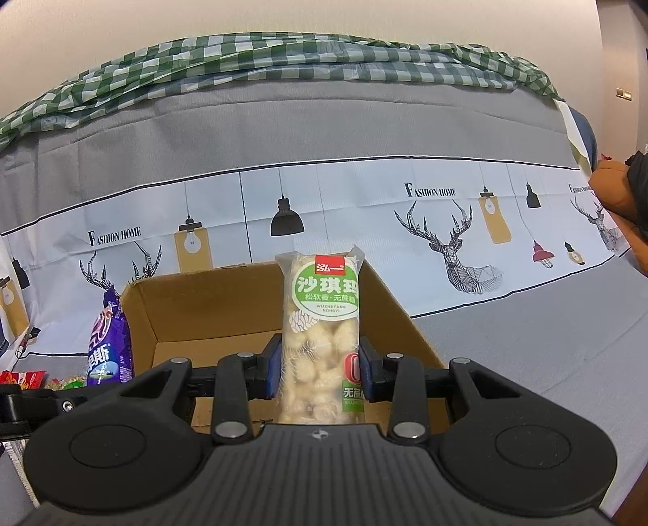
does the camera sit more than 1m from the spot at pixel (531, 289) no
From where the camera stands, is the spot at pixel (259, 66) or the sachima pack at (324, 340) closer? Pretty sure it's the sachima pack at (324, 340).
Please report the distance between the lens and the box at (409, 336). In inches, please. Its depth is about 9.9in.
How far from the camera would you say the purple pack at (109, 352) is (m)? About 0.135m from the camera.
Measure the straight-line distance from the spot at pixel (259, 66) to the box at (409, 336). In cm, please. About 50.9cm, straight-line.
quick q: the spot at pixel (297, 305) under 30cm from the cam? yes
